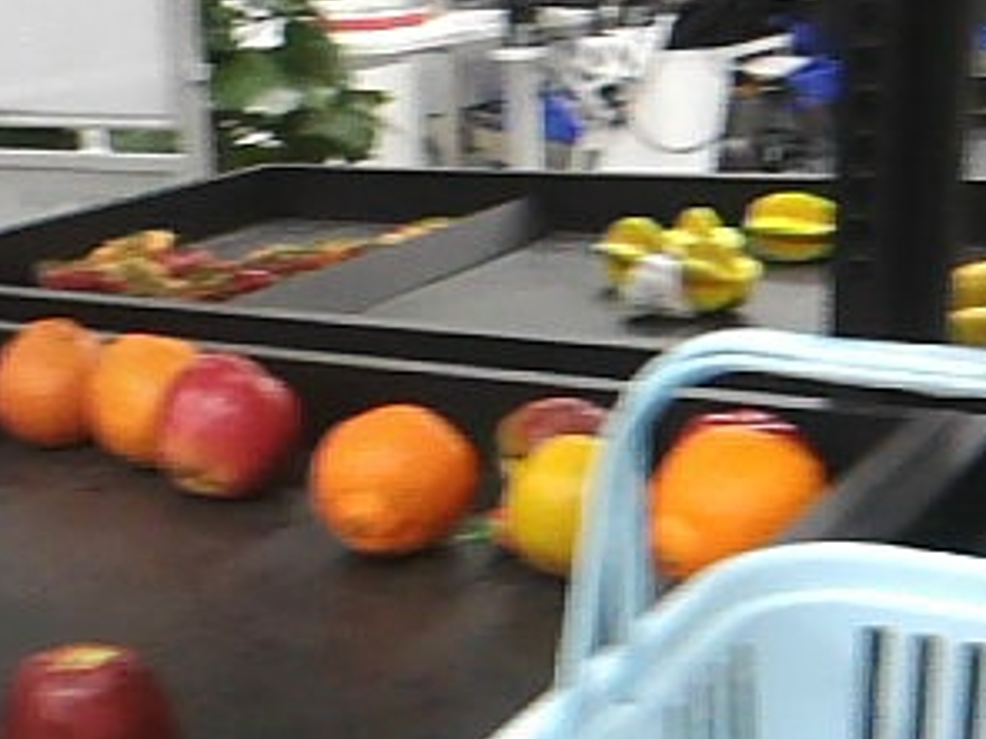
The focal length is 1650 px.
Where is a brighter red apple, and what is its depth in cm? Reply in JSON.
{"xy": [228, 412], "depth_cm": 109.1}
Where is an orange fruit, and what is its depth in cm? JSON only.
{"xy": [392, 469], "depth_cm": 96.6}
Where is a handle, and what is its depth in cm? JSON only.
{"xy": [616, 580], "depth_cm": 46.5}
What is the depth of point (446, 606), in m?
0.921
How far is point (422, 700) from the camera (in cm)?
81.1
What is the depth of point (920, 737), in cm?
55.2
